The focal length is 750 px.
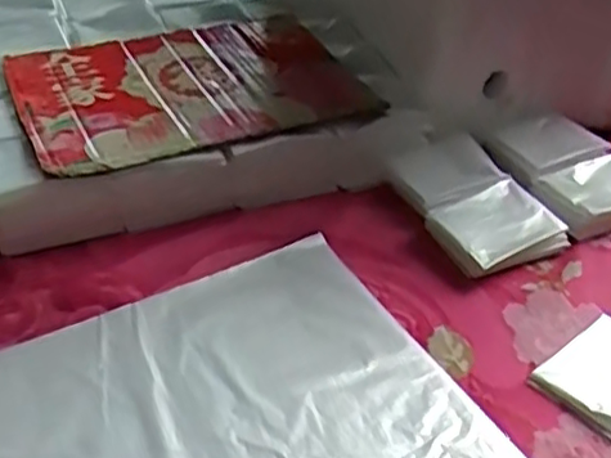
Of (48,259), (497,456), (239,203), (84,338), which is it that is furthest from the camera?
(239,203)

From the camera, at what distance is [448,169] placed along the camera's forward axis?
1.942 feet

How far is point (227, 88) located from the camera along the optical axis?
1.985 ft

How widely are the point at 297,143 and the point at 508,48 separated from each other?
0.191 metres

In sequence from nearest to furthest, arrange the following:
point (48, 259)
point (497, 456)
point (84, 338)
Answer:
1. point (497, 456)
2. point (84, 338)
3. point (48, 259)

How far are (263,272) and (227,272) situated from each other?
0.084 ft

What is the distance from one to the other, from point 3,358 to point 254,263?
0.177 metres

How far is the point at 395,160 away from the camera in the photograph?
23.86 inches

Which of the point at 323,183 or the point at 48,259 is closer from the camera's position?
the point at 48,259

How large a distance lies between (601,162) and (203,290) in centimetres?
33.7

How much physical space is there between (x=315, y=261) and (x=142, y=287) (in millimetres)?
122

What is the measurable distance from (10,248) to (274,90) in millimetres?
244

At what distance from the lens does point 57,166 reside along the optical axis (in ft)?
1.645

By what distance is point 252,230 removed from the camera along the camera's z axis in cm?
55.5

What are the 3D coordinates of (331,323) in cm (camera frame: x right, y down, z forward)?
(1.7, 6.2, 48.7)

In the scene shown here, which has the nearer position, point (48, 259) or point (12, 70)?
point (48, 259)

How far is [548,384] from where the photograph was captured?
0.461 metres

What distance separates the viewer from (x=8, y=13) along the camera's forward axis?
2.165 feet

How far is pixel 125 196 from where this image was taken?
0.528 m

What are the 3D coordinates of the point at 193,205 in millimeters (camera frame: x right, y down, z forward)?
(-84, -18, 558)

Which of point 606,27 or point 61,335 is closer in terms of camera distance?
point 61,335

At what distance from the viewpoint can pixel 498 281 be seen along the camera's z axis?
53.6 cm

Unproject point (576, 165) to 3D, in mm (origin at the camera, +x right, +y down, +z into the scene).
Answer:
(220, -52, 607)
